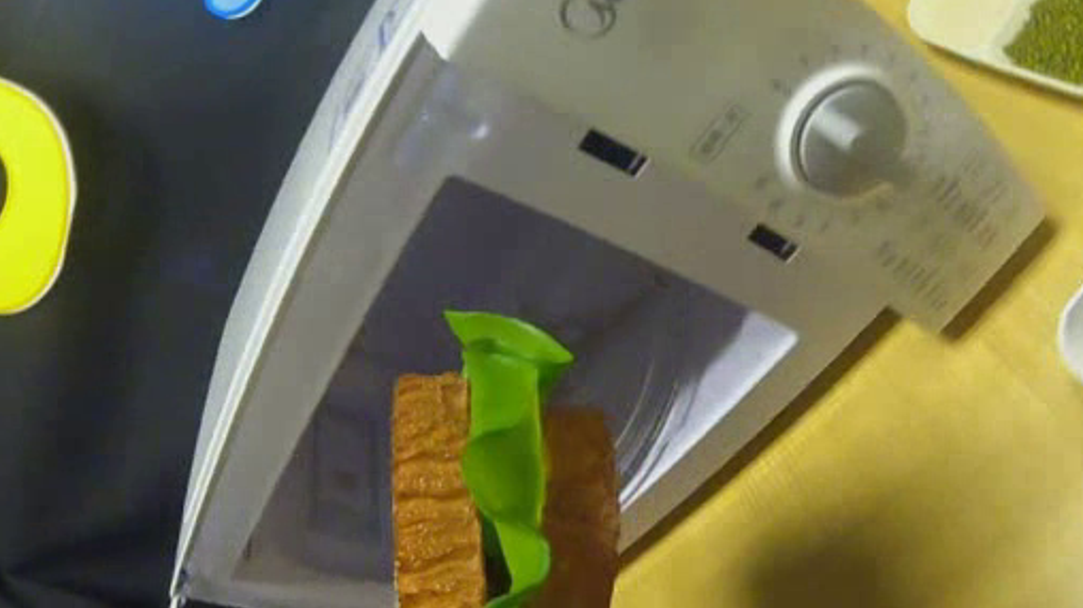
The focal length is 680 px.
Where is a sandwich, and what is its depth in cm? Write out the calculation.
Location: (499, 457)
Endpoints: (395, 576), (611, 586)
Size in pixels = √((611 - 395)² + (586 - 576)²) = 216 px
True size ≈ 3.6 cm
Distance from the camera = focal length × true size / size in pixels = 680 × 3.6 / 216 = 11.3 cm
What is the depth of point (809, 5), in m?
0.135
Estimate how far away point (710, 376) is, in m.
0.325
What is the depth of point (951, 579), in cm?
22.3
